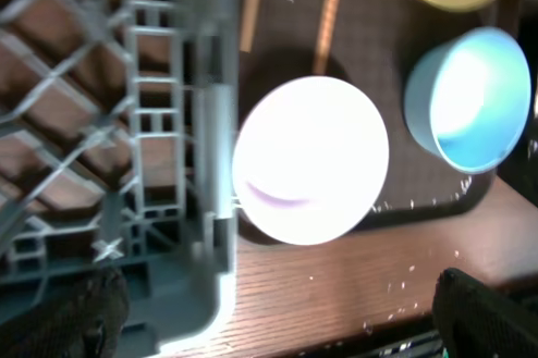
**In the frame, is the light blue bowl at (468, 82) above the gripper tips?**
yes

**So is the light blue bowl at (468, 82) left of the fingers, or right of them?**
right

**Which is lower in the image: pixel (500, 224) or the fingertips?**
the fingertips

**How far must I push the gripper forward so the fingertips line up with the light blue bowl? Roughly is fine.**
27 cm

